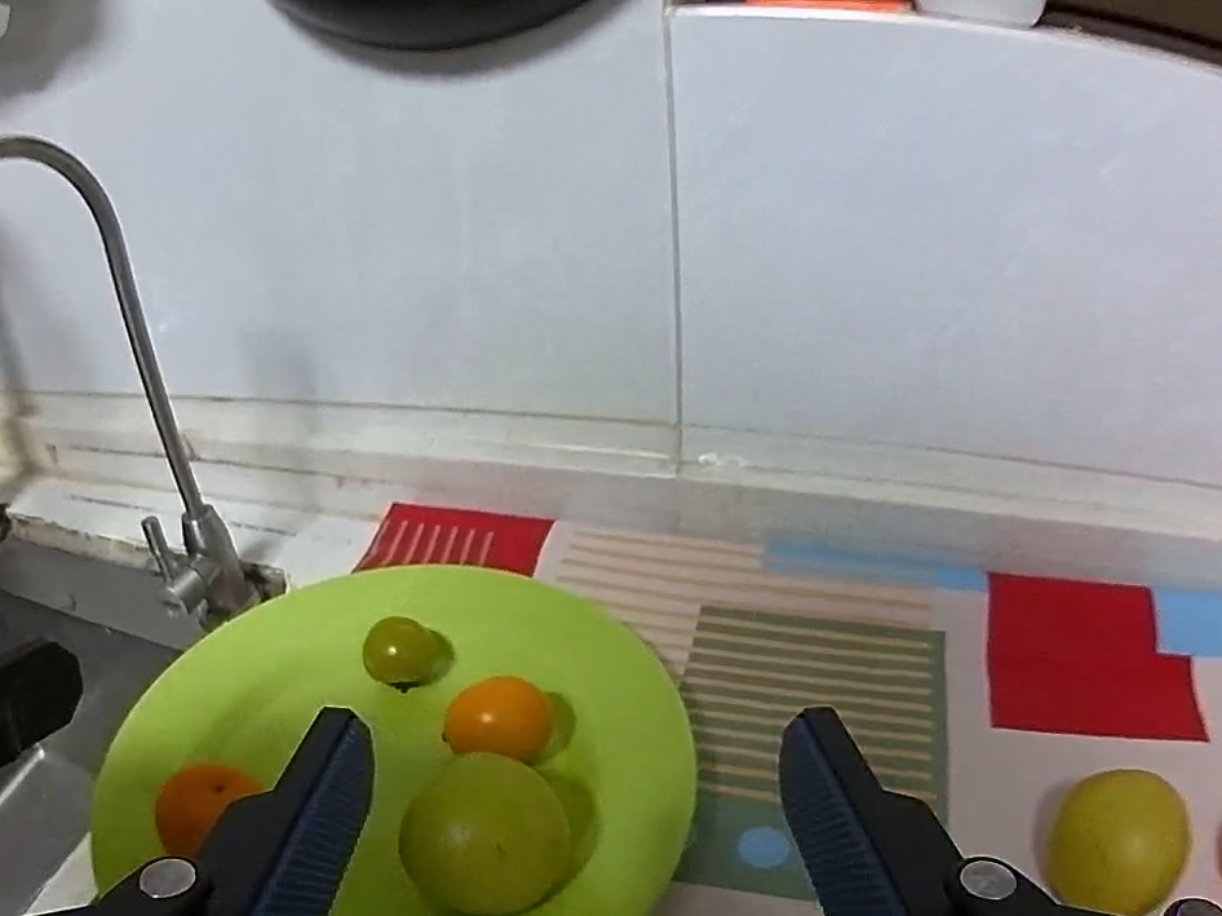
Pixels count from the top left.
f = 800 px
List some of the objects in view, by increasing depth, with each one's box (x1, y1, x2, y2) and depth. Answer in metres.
- orange fruit: [154, 762, 262, 859]; 0.223 m
- orange fruit: [443, 676, 553, 762]; 0.268 m
- small green fruit: [363, 616, 446, 690]; 0.302 m

